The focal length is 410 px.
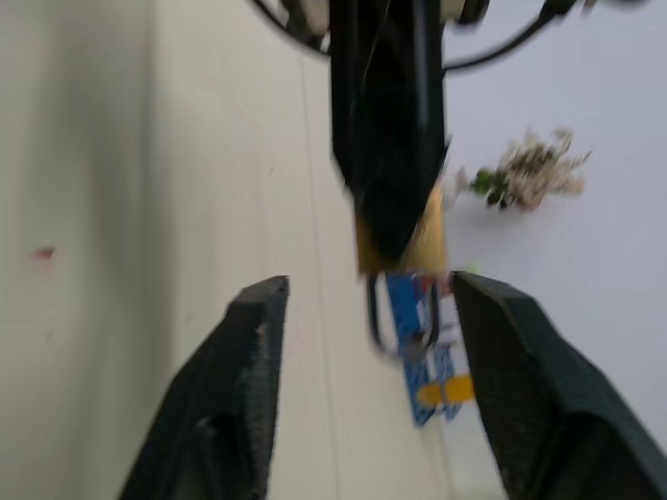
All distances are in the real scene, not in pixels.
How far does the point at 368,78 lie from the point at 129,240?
0.437 ft

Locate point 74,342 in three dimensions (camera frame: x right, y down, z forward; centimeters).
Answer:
(-8.9, 3.2, 14.2)

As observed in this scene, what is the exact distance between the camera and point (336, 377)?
344 mm

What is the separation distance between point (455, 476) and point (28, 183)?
2.330 ft

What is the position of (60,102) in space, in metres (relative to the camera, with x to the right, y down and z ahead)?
(-0.108, -0.059, 0.164)

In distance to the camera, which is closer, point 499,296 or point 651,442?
point 651,442

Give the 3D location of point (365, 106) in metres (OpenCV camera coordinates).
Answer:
(0.008, -0.032, 0.092)

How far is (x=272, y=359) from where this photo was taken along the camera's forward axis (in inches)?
3.29

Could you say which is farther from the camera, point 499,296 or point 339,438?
point 339,438

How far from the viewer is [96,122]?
0.587ft

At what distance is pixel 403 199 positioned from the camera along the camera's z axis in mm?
93

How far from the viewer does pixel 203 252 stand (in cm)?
22.2

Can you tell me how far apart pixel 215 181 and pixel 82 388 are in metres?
0.143

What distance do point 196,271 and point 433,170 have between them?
0.510 ft

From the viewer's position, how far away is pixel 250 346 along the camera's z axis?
2.71 inches

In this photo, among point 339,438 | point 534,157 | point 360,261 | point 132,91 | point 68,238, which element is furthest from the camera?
point 534,157

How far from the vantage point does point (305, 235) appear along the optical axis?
14.12 inches

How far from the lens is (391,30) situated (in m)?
0.092

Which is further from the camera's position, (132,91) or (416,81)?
(132,91)

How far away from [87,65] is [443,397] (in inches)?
21.53

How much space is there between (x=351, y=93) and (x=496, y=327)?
5.9cm

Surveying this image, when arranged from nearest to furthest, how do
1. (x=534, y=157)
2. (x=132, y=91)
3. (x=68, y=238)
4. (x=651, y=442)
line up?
1. (x=651, y=442)
2. (x=68, y=238)
3. (x=132, y=91)
4. (x=534, y=157)

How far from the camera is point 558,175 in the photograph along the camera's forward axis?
22.76 inches
